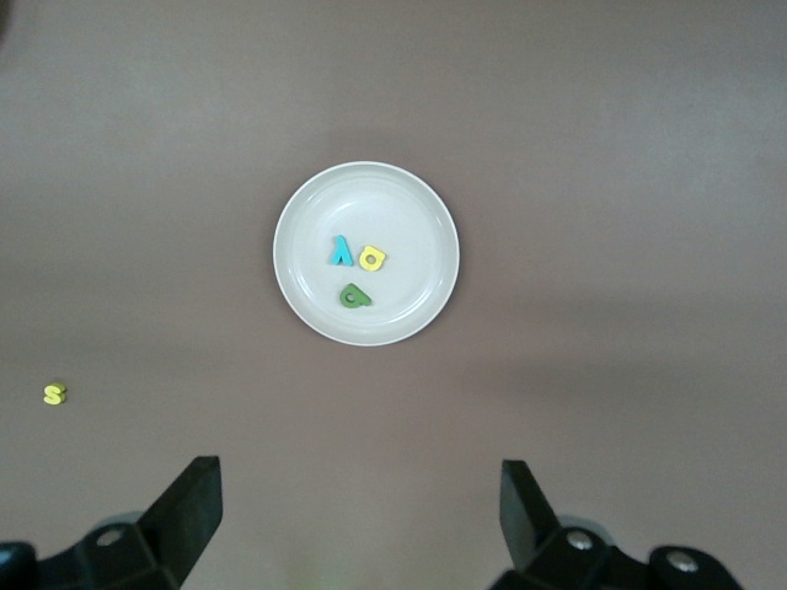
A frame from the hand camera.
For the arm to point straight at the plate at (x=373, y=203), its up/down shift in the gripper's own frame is 12 centimeters up.
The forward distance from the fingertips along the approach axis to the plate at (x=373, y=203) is 37 centimeters.
